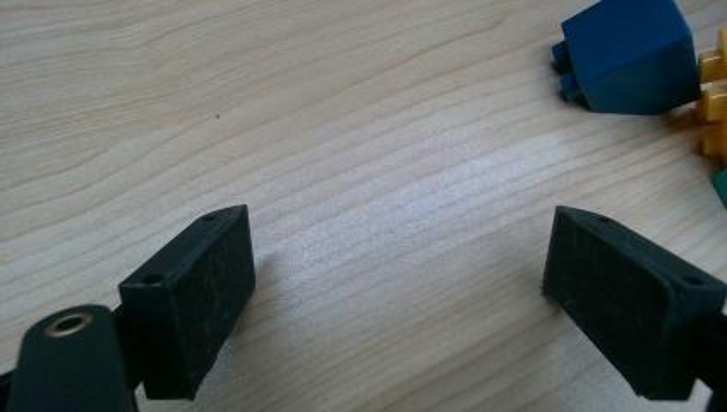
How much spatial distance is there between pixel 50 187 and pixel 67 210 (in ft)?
0.037

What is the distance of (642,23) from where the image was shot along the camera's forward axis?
0.113 metres

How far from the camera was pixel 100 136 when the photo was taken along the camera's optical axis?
0.409 feet

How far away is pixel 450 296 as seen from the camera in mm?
100

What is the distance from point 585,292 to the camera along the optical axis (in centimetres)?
7.5

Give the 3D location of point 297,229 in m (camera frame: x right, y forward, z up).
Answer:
(-0.019, 0.109, -0.007)

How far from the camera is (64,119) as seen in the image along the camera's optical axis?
12.8cm

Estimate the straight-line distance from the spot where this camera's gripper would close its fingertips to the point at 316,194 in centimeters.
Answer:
2.7

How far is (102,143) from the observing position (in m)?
0.123

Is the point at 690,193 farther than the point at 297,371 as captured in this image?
Yes

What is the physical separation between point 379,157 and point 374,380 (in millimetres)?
66

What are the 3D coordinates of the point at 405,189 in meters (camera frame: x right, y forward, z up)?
(0.014, 0.116, 0.005)

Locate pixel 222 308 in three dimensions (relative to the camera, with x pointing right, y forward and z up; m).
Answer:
(-0.027, 0.071, -0.020)

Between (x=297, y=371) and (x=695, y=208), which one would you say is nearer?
(x=297, y=371)

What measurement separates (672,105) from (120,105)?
19.2 cm

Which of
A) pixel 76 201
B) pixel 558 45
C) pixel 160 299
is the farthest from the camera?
pixel 558 45

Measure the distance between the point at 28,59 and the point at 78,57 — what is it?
1.8 centimetres

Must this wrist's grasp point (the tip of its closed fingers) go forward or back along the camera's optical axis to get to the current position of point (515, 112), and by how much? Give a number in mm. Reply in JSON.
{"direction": "forward", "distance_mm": 19}

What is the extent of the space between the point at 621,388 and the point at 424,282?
0.175 ft

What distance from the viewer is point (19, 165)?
0.390 feet

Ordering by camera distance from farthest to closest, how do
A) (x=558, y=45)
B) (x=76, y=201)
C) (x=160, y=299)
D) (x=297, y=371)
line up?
(x=558, y=45), (x=76, y=201), (x=297, y=371), (x=160, y=299)

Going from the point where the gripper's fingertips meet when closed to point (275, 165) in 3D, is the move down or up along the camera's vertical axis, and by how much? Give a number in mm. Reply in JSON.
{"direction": "up", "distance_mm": 19}

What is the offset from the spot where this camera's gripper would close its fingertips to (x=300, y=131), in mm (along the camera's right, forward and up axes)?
(-31, 14, 32)

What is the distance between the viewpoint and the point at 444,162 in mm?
121

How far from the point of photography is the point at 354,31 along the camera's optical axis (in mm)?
151

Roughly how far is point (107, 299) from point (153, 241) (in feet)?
0.062
